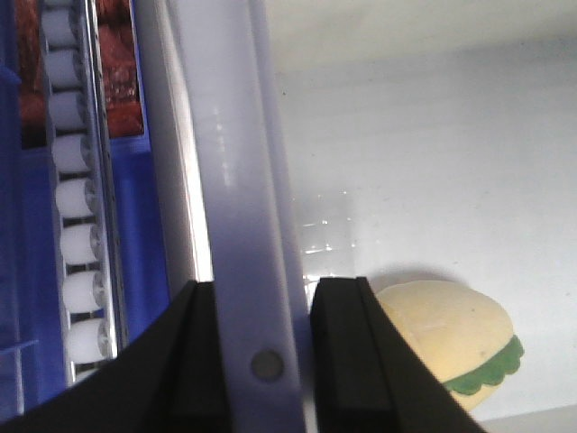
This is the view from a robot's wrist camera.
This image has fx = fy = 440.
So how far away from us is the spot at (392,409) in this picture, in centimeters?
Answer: ~6.7 centimeters.
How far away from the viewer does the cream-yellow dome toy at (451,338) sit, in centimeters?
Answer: ~23.8 centimeters.
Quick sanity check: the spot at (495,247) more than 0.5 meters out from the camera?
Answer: Nope.
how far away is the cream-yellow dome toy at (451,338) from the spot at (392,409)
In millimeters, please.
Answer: ~193 millimeters.
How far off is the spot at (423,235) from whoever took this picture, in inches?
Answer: ~11.9 inches.
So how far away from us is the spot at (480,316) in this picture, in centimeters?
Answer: ~25.8 centimeters.
